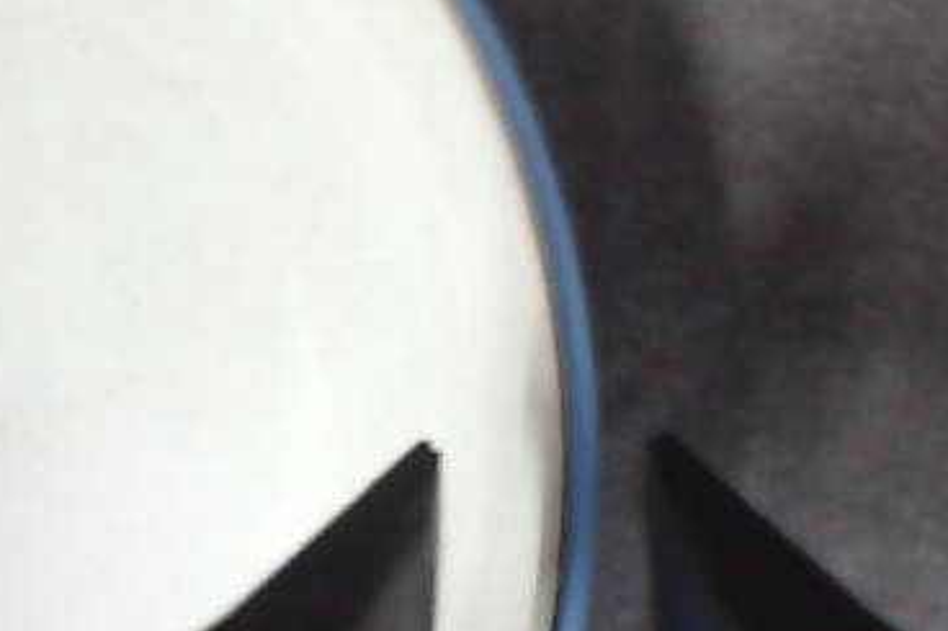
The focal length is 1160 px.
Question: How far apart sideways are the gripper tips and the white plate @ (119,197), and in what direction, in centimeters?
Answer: 6.0 cm to the left

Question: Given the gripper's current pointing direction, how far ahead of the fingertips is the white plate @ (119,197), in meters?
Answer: 0.051 m

